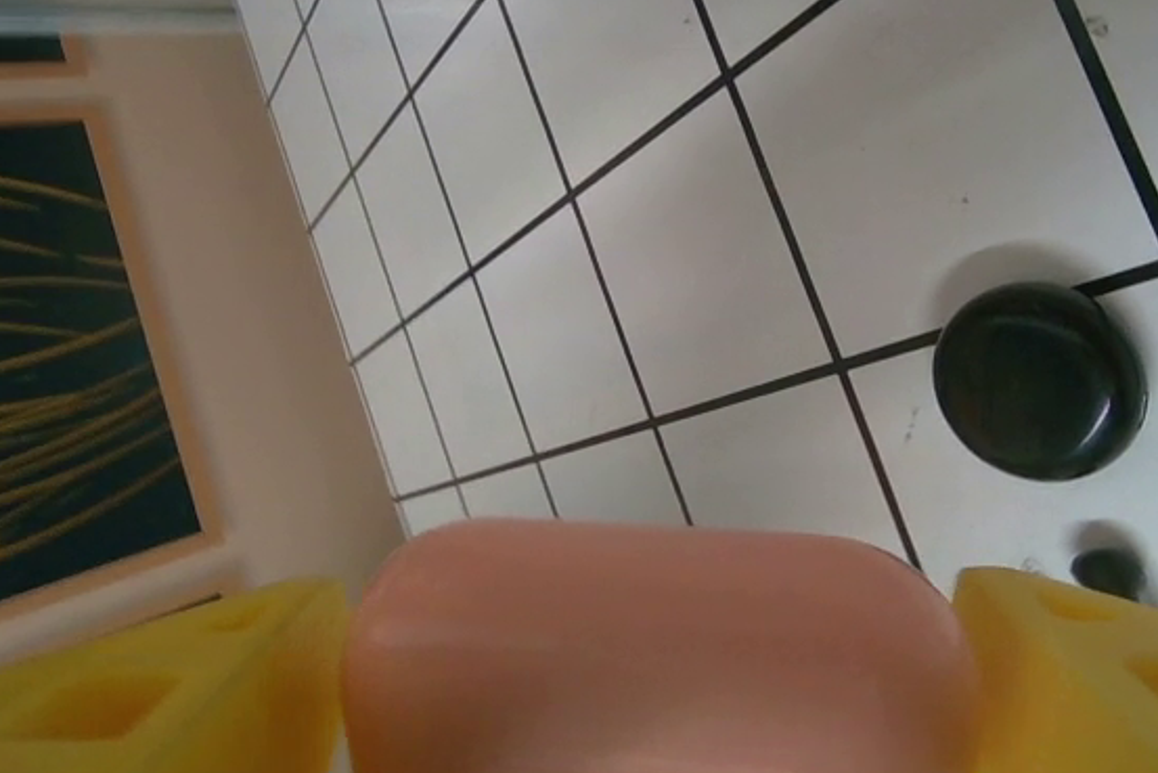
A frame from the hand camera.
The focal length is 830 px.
Please state how far the small black bud at [1106, 568] has to travel left/right, up/down and forward/back, in directions relative to the camera, to get to the round black case at [1039, 380]. Answer in inches. left: 0.9 in, up: 1.9 in, back: 0.4 in
Quick check: is the round black case at [1039, 380] more than 0.8 in wide? (yes/no) yes
